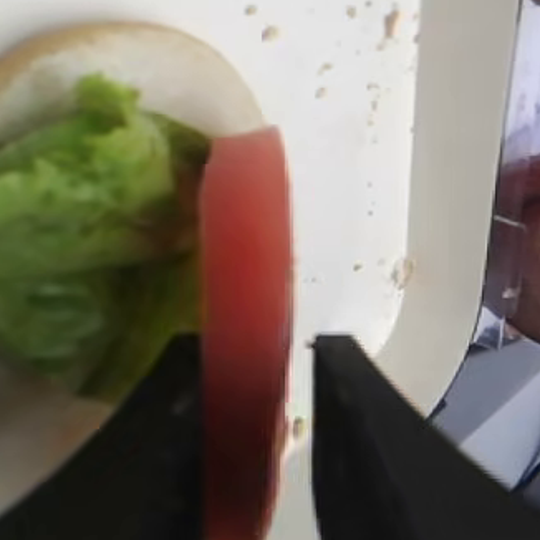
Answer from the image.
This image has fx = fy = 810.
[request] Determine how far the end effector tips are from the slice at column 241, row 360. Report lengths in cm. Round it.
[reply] 2
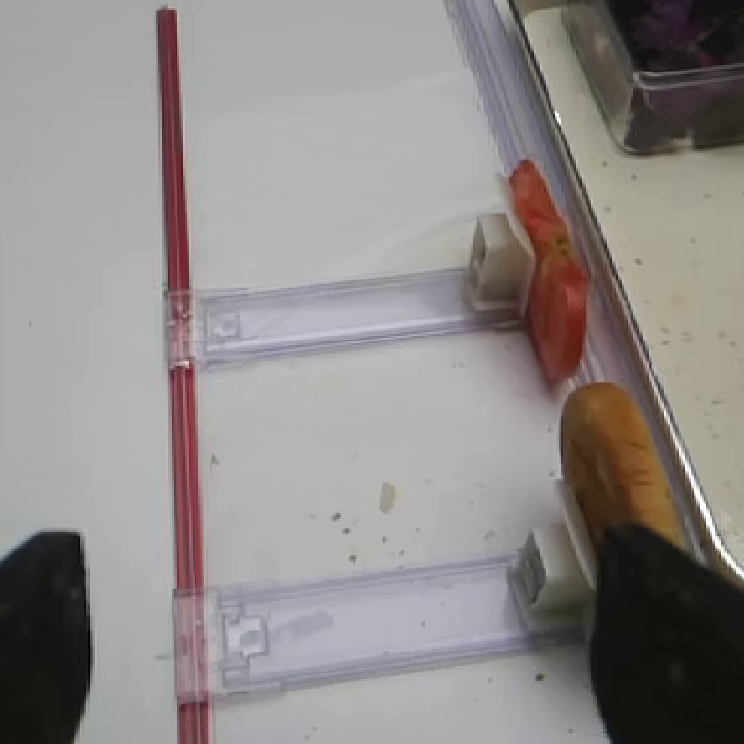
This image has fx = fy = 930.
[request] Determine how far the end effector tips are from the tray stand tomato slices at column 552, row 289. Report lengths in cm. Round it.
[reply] 26
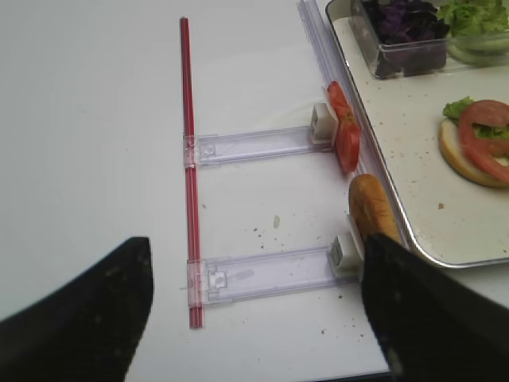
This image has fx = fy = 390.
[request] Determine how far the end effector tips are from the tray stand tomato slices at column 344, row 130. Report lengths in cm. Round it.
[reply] 26
